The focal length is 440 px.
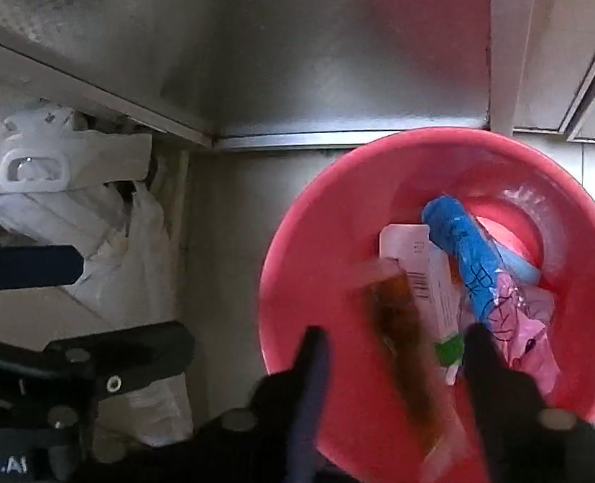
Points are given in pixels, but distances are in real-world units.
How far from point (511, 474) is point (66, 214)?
0.43m

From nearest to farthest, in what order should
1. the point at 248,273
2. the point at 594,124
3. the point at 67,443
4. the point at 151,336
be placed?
the point at 67,443 → the point at 151,336 → the point at 594,124 → the point at 248,273

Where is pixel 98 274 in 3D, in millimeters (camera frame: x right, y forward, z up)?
(-217, 439, -36)

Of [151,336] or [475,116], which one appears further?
[475,116]

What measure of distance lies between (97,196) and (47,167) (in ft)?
0.23

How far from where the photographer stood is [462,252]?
1.030 feet

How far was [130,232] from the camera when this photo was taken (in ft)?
1.48

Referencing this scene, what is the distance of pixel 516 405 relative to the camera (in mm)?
78

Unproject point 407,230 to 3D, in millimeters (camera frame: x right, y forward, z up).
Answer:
(89, 348, 9)

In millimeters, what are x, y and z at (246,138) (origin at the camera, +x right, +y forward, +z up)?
(-57, 466, 110)

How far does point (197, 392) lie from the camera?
553mm

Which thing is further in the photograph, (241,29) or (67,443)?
(241,29)

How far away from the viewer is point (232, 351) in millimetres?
543

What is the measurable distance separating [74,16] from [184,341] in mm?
185

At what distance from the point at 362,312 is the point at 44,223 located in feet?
1.03

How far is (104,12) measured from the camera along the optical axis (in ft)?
0.64

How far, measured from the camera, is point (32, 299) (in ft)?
1.29

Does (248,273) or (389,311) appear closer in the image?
(389,311)

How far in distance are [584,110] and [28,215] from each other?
48.0 cm

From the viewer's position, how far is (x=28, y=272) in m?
0.17

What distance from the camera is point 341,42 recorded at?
0.23 m

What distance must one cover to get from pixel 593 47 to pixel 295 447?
0.755 ft

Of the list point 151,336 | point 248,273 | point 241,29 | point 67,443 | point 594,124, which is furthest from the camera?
point 248,273
